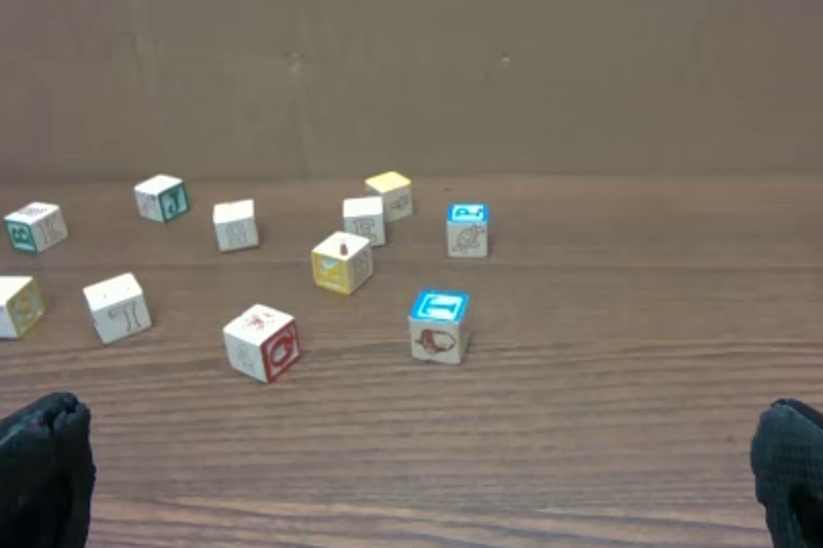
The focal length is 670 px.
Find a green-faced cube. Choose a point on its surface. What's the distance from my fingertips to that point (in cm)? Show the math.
Where the fingertips would meet: pixel (436, 433), depth ≈ 9.5 cm
Green-faced cube: pixel (160, 193), depth ≈ 56.7 cm
Forward = object depth - fingertip depth = 56.7 - 9.5 = 47.2 cm
Right of the fingertips ≈ -23.7 cm
Down from the fingertips ≈ -3.2 cm
Distance = sqrt(forward^2 + right^2 + down^2) = sqrt(47.2^2 + (-23.7)^2 + (-3.2)^2) = 52.9 cm
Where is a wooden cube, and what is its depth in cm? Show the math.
Position in the image: (261, 336)
Edge pixels: (234, 364), (292, 318)
Size in pixels = sqrt((292 - 234)^2 + (364 - 318)^2) = 74 px
Physical size ≈ 4.4 cm
Depth = focal length * physical size / size in pixels = 670 * 4.4 / 74 = 39.8 cm
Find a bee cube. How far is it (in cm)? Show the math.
Position in the image: (437, 317)
Edge pixels: (439, 291), (439, 360)
Size in pixels = 360 - 291 = 69 px
Physical size ≈ 4.1 cm
Depth = focal length * physical size / size in pixels = 670 * 4.1 / 69 = 39.8 cm
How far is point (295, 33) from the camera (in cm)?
59.9
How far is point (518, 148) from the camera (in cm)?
62.8
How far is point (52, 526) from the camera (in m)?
0.082
